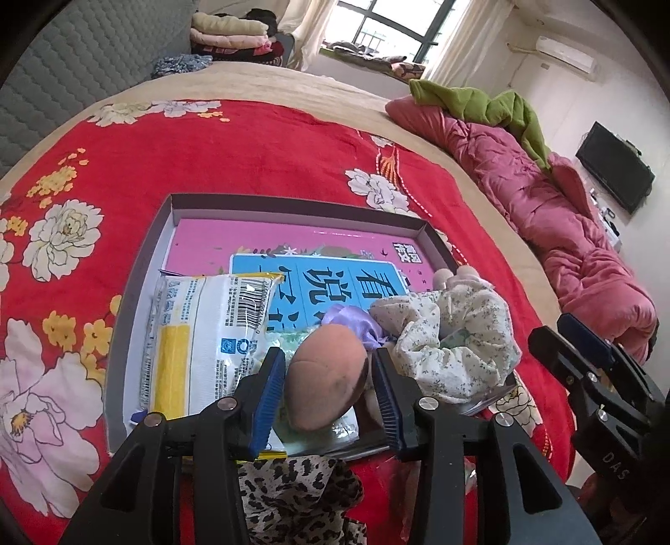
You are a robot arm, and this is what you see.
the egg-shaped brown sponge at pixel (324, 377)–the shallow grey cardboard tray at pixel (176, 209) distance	22 centimeters
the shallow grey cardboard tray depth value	21 centimeters
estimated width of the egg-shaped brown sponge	3 centimeters
